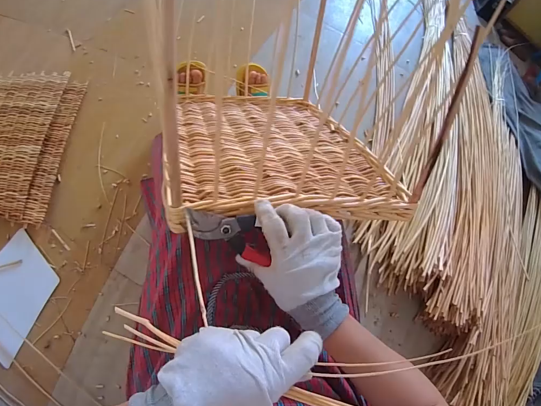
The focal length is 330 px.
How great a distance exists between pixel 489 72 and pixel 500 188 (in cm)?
71.5

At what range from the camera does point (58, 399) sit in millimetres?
661

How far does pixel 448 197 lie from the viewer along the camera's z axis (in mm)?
958

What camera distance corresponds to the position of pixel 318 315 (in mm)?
381

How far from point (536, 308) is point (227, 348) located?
1240mm

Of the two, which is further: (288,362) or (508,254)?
(508,254)

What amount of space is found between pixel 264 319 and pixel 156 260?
7.71 inches

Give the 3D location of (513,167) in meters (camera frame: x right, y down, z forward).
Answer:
(0.994, -0.160, 1.096)

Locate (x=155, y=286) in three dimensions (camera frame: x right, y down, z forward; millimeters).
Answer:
(-173, 125, 470)

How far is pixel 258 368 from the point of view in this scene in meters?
0.220

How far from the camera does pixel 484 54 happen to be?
1.377 meters

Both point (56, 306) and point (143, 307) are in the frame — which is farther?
point (56, 306)

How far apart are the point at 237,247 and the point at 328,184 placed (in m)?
0.203

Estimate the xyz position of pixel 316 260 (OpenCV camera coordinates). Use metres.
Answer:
(0.053, 0.065, 0.378)

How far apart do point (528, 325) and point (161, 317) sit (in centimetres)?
122.4

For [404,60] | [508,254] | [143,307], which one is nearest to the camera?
[143,307]

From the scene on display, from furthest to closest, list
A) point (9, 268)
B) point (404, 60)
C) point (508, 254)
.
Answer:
point (404, 60) → point (508, 254) → point (9, 268)

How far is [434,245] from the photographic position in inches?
34.62

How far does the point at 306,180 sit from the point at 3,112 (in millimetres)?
1004

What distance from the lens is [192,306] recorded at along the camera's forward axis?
0.452 m

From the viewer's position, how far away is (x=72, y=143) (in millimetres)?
880

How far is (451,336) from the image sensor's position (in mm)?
922

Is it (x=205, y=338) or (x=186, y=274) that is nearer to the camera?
(x=205, y=338)
